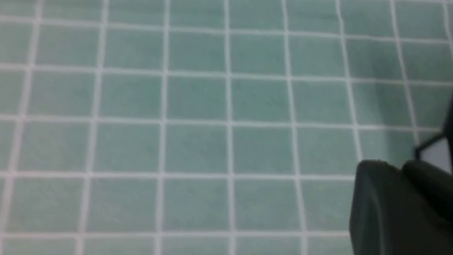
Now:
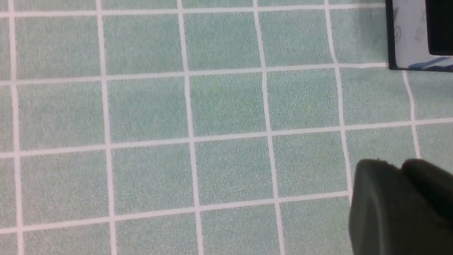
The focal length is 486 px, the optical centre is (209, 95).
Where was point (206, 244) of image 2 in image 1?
out of view
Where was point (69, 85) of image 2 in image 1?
[132, 241]
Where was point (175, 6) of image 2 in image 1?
[228, 173]
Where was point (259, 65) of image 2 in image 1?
[303, 231]
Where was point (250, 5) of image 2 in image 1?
[294, 174]
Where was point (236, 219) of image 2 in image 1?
out of view
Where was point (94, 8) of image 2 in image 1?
[159, 172]
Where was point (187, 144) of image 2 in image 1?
out of view
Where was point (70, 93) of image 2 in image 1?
[132, 249]
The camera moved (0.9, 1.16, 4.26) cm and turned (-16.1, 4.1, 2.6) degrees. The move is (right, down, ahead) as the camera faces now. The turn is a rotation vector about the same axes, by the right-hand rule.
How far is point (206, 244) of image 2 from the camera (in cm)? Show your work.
Match in image 1: out of view, so can't triangulate
Depth ≈ 26.5 cm
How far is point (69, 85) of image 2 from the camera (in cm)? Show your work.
Match in image 1: (132, 241)
Lens distortion: small
With the camera's turn undone = (132, 241) rotated by (16.1, -4.1, -2.6) degrees = (103, 105)
Parallax in x = 103 − 69 = 34 px
Pixels from centre = 103 − 209 = -106 px
Depth = (focal length × move right − pixels from centre × move ahead) ÷ parallax = (486 × 0.9 − (-106) × 4.26) ÷ 34 = (437.4 − (-451.56)) ÷ 34 = 888.96 ÷ 34 = 26.1 cm
